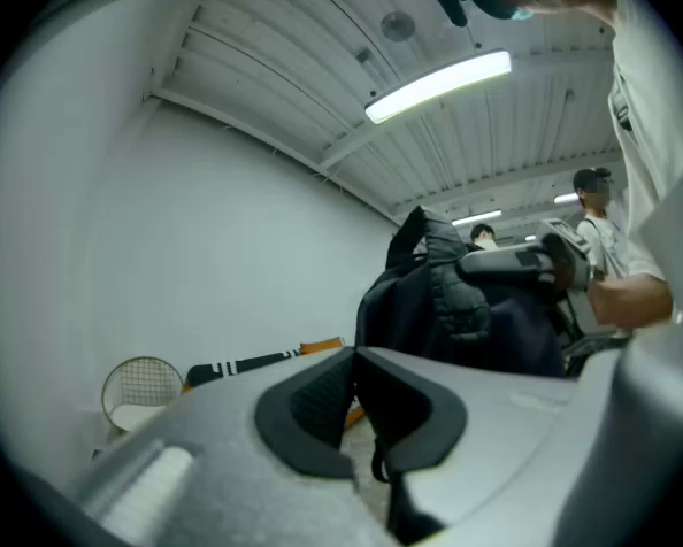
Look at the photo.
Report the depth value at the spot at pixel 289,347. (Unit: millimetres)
1720 mm
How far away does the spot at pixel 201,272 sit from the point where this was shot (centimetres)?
121.0 cm
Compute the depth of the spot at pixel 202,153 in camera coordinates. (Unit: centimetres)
118.7 cm
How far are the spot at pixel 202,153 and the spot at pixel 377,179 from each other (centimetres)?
251.7 cm
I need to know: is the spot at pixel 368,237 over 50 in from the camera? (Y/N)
Y
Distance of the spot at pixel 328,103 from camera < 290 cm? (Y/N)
Y
